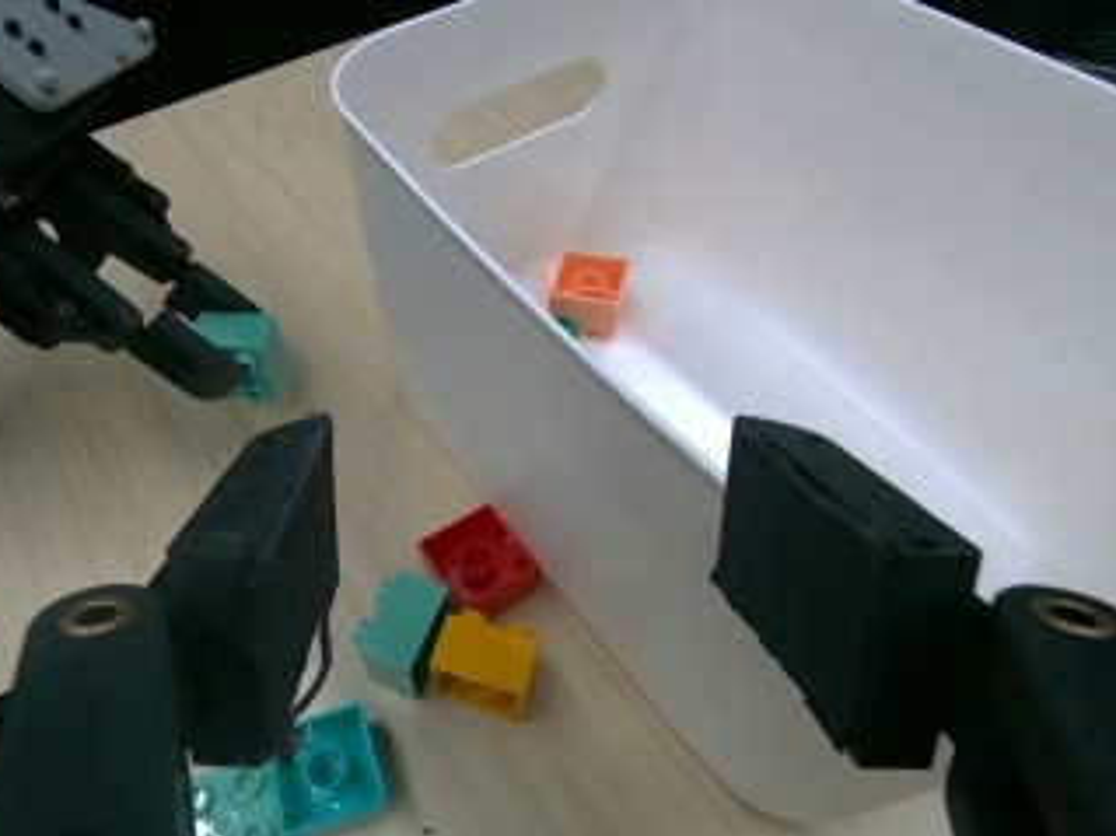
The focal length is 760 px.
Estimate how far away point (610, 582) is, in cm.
22.0
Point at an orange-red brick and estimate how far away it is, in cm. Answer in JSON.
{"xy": [589, 292], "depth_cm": 34.3}
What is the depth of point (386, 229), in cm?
23.3
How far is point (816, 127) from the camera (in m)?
0.29
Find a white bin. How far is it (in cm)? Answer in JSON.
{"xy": [806, 264], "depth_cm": 32.3}
